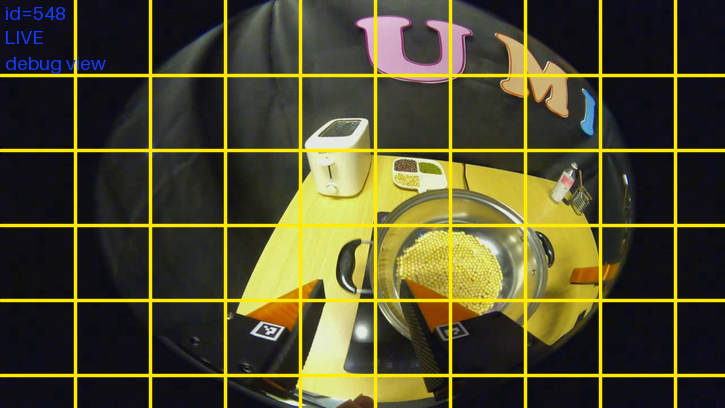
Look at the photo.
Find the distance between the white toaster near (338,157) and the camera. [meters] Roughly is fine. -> Approx. 0.34 m
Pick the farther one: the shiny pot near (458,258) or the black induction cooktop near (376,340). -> The shiny pot
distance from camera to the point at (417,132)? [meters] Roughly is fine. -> Approx. 0.50 m
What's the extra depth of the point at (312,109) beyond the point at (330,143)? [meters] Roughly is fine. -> Approx. 0.18 m
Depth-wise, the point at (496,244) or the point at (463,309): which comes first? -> The point at (463,309)
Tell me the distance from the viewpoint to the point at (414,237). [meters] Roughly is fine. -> Approx. 0.27 m
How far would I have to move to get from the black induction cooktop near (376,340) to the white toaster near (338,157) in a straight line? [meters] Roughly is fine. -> Approx. 0.36 m
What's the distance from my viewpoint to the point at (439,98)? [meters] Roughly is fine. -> Approx. 0.38 m
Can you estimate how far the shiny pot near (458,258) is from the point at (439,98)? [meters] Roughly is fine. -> Approx. 0.46 m
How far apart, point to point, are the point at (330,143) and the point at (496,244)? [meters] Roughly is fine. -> Approx. 0.37 m
